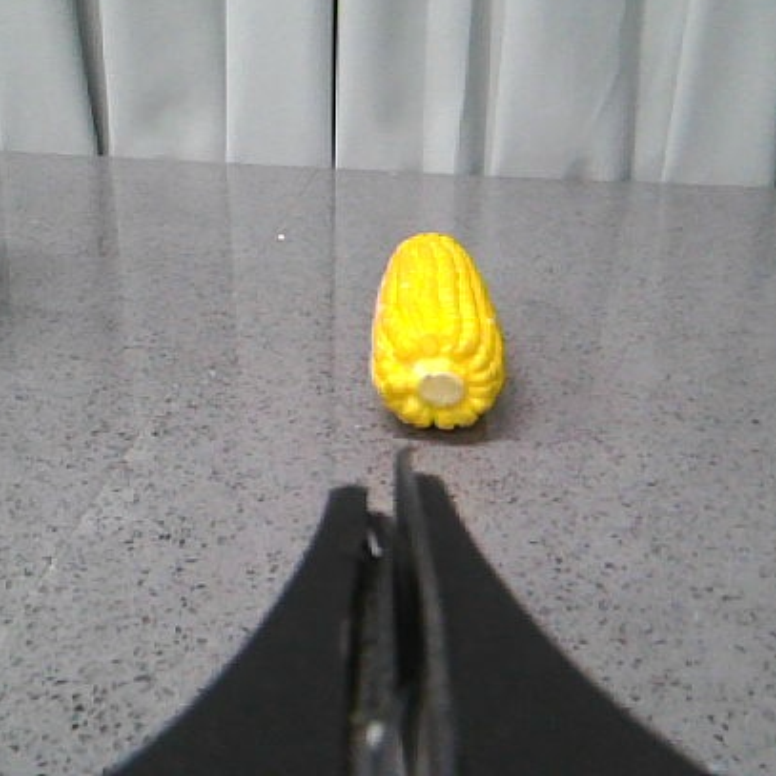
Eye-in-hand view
The bright yellow corn is at a depth of 34.1 centimetres.
Laterally, the bright yellow corn lies away from the gripper tips by 2.0 centimetres to the right.
